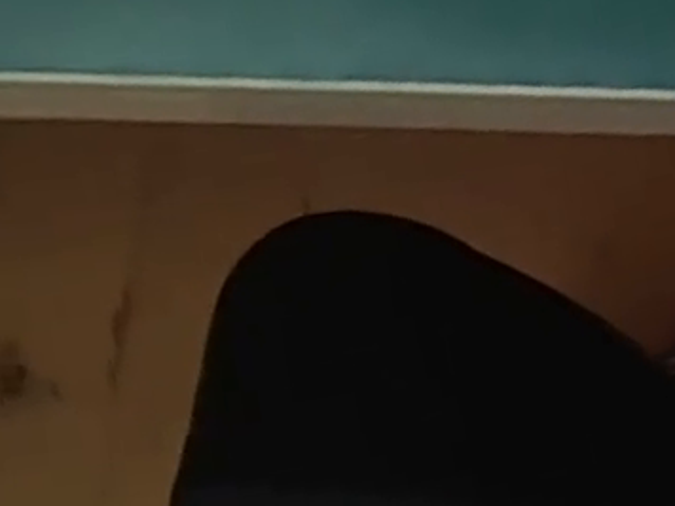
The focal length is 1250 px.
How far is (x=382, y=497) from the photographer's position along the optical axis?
2.040ft

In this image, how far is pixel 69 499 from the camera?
1.04 m

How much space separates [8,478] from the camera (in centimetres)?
105.4

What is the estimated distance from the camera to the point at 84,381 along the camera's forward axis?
105.2 centimetres

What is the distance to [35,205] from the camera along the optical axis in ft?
3.52

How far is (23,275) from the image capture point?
1074mm

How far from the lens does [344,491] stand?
60.9 cm
